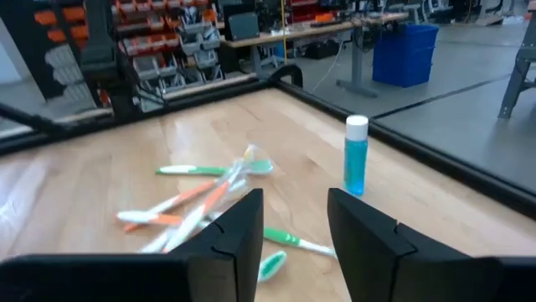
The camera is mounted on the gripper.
Follow the gripper's pointing line: does it get within 4 cm of the blue bottle? (yes/no)

No

How far should you strafe to line up with the white cap? I need it in centimeters.

Right: 8.2 cm

What distance is the blue bottle from the camera at? I need it in centimeters.

29.1 cm

